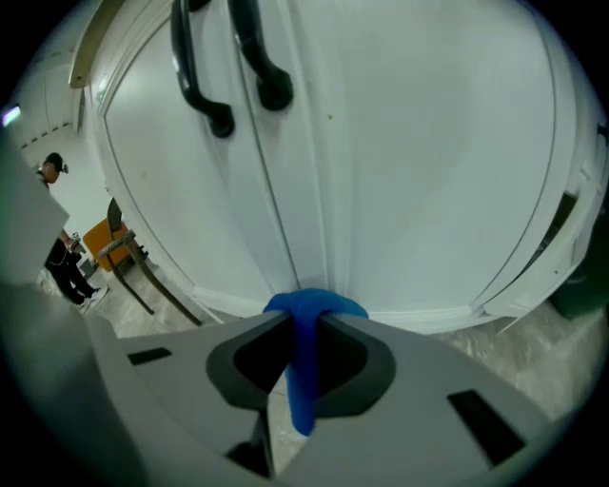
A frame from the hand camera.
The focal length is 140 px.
<question>How much distance lies between point 224,151 and the cloth at 309,307, point to point? Round it.</question>
<answer>5 inches</answer>
<question>How much distance lies between the cabinet doors at 408,171 and point 264,274, point to point? Round it.</question>
<answer>6 inches</answer>
<question>How much distance lies between point 206,190 and point 272,274, point to point? Round it.</question>
<answer>4 inches</answer>
<question>How much distance lies between point 358,158 and point 244,249, point to point? Round it.</question>
<answer>5 inches</answer>
<question>The cabinet doors at 408,171 — depth? Round it.</question>
<answer>3 inches</answer>
<question>I need to know if the cloth at 309,307 is closer than 2 inches to the camera. Reply YES or NO.</question>
<answer>NO</answer>
